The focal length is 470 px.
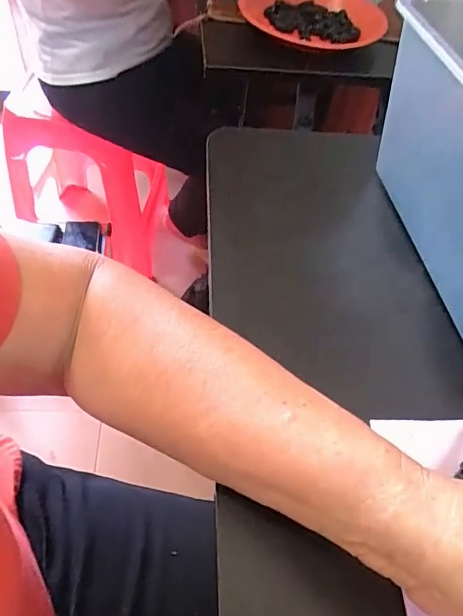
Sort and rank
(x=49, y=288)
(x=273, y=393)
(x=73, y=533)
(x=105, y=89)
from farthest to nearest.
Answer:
1. (x=105, y=89)
2. (x=73, y=533)
3. (x=49, y=288)
4. (x=273, y=393)

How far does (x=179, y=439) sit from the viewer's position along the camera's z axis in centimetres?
24.1

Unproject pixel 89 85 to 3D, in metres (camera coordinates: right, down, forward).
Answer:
(-0.267, -0.420, 0.874)

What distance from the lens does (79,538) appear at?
366 millimetres

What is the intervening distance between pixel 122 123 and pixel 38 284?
79.0 cm

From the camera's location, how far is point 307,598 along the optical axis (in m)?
0.29

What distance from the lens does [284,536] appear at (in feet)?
0.97

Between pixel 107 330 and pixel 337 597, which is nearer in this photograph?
pixel 107 330

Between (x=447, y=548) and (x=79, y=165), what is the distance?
1464mm

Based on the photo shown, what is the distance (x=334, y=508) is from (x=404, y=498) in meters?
0.03

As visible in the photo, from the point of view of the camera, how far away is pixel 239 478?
233 mm

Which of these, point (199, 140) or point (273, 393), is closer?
point (273, 393)

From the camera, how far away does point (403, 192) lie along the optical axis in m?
0.43

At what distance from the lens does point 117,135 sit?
0.95 meters

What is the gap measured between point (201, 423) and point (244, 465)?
0.093 ft

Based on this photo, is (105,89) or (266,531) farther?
(105,89)

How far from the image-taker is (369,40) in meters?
0.62

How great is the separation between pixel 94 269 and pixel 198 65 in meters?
0.66

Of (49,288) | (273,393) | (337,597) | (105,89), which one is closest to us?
(273,393)

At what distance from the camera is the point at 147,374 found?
0.796ft

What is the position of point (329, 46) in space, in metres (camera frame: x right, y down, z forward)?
(0.125, -0.336, 0.601)

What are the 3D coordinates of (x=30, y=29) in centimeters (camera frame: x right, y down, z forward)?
(-34.8, -48.3, 80.1)

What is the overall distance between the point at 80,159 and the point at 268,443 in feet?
4.49
